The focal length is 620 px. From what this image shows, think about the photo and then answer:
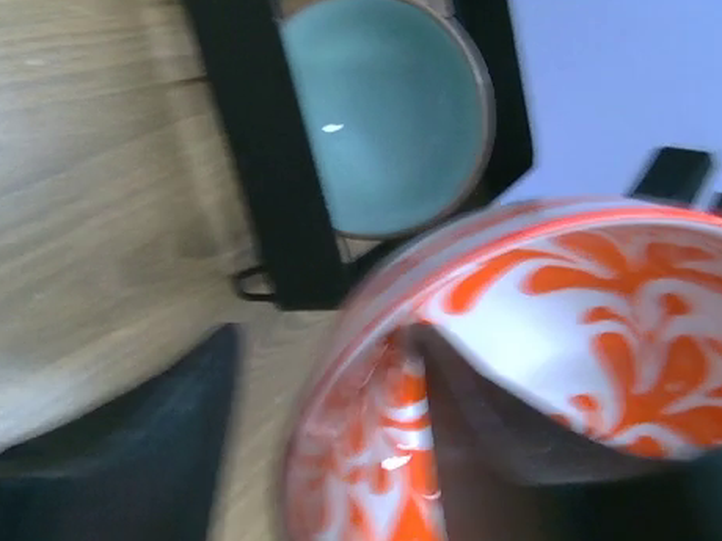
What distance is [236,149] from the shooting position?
0.281 m

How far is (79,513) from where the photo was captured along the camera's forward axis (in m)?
0.064

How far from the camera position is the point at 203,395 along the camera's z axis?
0.113 m

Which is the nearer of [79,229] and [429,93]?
[79,229]

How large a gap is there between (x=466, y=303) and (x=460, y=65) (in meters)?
0.175

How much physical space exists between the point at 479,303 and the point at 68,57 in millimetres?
205

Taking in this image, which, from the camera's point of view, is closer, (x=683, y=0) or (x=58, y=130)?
(x=58, y=130)

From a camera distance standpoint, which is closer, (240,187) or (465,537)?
(465,537)

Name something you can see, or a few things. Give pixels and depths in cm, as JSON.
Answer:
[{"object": "mint green bowl", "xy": [382, 115], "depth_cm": 31.4}]

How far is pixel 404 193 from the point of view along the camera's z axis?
31.3cm

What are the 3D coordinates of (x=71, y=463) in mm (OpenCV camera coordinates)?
(-33, 22, 69)

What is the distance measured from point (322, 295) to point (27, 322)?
0.122 m

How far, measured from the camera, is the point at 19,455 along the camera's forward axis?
75mm

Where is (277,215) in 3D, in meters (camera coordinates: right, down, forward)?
(-0.039, -0.025, 0.283)

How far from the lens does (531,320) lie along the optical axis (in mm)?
147

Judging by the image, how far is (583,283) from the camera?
14.1 cm

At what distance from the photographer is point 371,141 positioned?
319mm
